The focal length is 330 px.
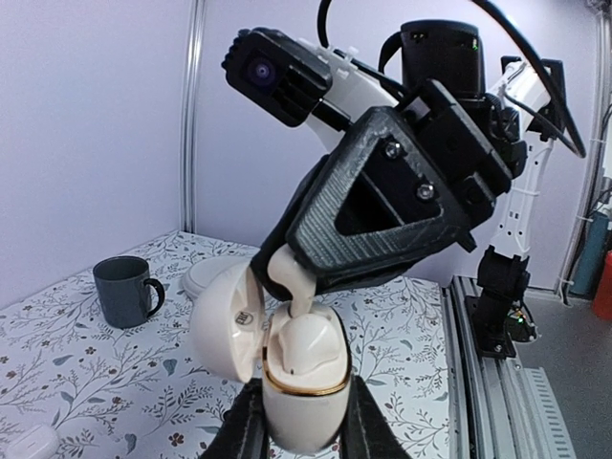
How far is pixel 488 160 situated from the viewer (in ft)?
0.415

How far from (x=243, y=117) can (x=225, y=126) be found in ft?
0.198

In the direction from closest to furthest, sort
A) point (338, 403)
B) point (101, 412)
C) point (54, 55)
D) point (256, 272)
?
point (338, 403), point (256, 272), point (101, 412), point (54, 55)

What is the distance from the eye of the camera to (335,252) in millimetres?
91

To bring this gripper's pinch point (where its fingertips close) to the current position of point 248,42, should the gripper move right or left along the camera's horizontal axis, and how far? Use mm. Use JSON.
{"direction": "left", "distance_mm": 27}

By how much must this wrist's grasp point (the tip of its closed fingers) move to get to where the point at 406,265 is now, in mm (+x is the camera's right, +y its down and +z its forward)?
(40, -36, 28)

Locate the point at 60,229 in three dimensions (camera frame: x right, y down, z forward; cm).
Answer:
(-48.0, 0.8, 52.3)

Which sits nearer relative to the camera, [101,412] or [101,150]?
[101,412]

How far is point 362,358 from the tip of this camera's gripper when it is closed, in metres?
0.375

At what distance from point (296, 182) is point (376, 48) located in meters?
0.370

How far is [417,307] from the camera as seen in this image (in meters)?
0.576

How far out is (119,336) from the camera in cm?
41.4

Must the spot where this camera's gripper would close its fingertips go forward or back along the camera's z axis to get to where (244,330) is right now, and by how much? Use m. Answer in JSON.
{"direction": "back", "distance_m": 0.022}

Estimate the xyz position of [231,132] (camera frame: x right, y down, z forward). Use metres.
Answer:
(-0.186, -0.242, 0.816)

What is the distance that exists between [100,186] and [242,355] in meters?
0.697

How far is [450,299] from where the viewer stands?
2.090ft

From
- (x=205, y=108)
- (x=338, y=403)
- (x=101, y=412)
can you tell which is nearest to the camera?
(x=338, y=403)

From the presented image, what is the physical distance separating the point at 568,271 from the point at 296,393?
0.843 metres

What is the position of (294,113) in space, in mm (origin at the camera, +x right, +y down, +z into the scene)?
(-5, -56, 157)

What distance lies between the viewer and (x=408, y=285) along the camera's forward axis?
666mm

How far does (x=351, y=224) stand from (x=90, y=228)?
66.3 cm

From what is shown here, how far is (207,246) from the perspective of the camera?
31.22 inches

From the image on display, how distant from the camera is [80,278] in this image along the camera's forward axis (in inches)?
21.69

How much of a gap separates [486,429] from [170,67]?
2.954 ft

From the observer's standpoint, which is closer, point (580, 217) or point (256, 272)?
point (256, 272)

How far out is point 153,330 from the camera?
444 mm
